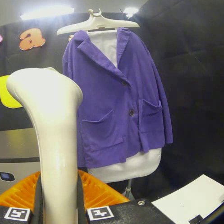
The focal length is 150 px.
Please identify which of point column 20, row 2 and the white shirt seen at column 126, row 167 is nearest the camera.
The white shirt seen at column 126, row 167.

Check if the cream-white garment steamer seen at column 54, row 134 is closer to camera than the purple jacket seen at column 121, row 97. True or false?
True.

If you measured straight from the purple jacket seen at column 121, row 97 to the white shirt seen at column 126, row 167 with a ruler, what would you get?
311 mm.

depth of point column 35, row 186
95 mm.

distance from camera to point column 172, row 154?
1044 mm.

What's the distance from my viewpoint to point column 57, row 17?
1015 mm.

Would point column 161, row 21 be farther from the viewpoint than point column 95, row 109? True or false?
True.

